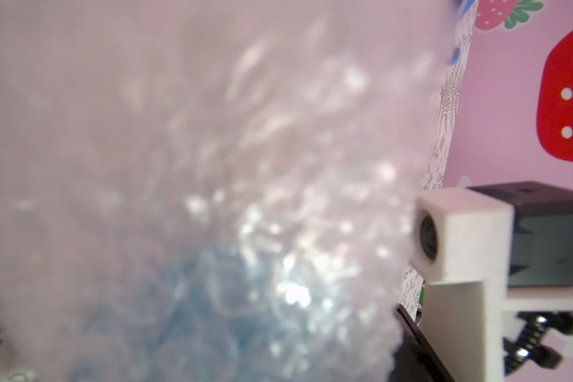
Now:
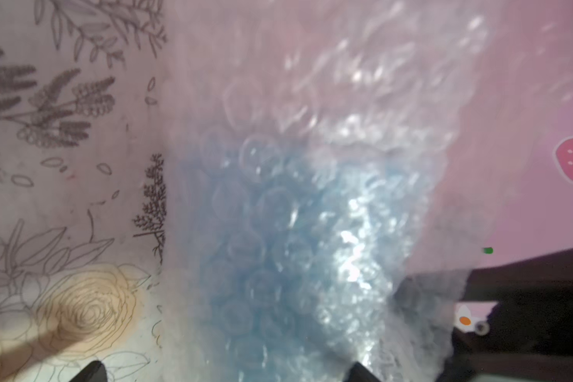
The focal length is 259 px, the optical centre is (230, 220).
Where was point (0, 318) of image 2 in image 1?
out of view
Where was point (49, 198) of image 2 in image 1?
out of view
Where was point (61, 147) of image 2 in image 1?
out of view
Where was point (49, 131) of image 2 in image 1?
out of view
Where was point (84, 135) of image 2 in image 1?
out of view
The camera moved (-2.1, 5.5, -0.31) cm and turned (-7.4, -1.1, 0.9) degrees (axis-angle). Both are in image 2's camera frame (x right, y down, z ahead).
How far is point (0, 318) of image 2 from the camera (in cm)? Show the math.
In image 1: out of view, so can't triangulate
Depth by eye ~ 8.6 cm
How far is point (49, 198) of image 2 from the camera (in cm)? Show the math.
In image 1: out of view, so can't triangulate
Depth by eye ~ 8.5 cm
